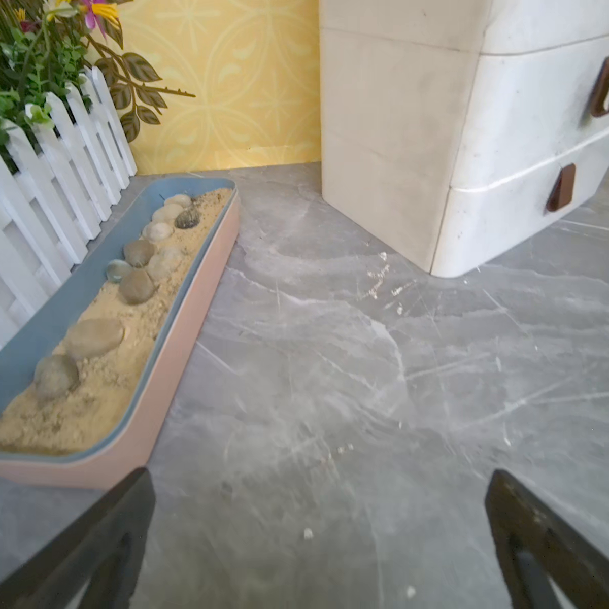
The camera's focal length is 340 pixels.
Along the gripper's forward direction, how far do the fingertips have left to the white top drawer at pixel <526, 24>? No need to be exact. 17 centimeters
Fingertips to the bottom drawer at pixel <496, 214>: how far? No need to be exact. 26 centimeters
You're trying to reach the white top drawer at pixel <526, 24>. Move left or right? right
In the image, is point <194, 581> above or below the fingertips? below
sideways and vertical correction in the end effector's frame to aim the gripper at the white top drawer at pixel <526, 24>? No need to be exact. right 12 centimeters, up 13 centimeters
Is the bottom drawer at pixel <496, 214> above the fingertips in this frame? yes
